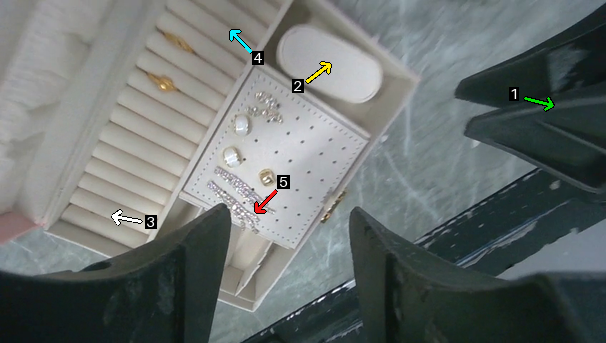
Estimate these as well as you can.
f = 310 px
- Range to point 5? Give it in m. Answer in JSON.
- {"result_m": 0.231}
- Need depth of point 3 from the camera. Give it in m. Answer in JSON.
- {"result_m": 0.224}
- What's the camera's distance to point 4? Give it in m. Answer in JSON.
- {"result_m": 0.199}
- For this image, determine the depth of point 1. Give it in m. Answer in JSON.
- {"result_m": 0.161}
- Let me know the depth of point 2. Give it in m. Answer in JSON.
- {"result_m": 0.198}
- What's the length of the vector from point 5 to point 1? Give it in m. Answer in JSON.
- {"result_m": 0.192}
